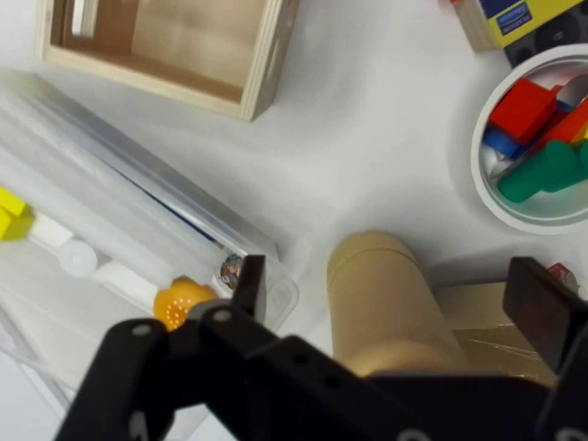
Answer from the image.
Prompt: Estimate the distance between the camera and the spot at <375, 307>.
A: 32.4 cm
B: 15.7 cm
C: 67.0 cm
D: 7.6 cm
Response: A

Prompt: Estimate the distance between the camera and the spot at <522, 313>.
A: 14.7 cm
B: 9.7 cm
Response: A

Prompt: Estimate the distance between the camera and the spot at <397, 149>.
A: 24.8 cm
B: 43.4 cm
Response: B

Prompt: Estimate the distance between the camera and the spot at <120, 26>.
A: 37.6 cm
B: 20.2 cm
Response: A

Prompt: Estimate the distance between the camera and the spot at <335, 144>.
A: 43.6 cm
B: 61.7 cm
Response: A

